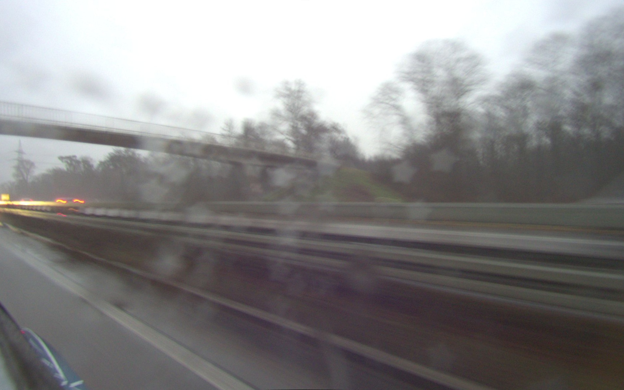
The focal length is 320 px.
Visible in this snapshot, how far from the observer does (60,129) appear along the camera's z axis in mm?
19202

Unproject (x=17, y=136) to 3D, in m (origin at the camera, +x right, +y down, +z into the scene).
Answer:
(-17.39, -3.38, 19.49)

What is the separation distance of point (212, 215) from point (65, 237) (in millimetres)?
6898

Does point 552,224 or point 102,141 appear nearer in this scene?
point 552,224

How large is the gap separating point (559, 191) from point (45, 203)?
2025 cm

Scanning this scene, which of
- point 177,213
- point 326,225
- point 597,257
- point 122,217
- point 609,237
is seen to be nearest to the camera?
point 609,237

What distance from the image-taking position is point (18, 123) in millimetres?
17818

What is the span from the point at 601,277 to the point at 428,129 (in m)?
38.8

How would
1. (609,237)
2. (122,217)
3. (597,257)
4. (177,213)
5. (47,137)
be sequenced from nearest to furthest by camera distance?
(609,237) < (597,257) < (177,213) < (122,217) < (47,137)

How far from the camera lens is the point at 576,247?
3.09m

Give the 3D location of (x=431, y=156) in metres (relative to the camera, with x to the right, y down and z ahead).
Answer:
(14.34, -4.16, 37.57)

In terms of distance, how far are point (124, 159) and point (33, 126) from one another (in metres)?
19.5

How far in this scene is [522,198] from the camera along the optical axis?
3020 mm

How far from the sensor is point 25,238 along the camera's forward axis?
42.2 feet

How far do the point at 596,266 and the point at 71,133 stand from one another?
2462 cm

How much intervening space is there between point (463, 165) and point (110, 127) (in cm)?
2340

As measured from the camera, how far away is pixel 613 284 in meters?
2.40

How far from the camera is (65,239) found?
10226 millimetres

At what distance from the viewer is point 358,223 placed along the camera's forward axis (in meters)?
4.26

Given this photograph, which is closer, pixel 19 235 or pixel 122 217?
pixel 122 217

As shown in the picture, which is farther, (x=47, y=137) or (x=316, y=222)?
(x=47, y=137)

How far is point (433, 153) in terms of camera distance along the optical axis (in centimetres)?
3713

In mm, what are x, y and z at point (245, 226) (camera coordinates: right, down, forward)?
(-1177, 606, 6161)
